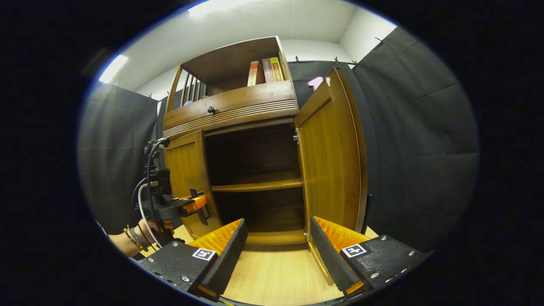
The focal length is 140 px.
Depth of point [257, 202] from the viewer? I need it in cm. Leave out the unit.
87.6
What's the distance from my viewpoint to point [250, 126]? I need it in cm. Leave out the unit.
43.6
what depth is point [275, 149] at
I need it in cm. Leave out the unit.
85.0
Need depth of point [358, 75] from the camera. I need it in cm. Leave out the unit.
83.0
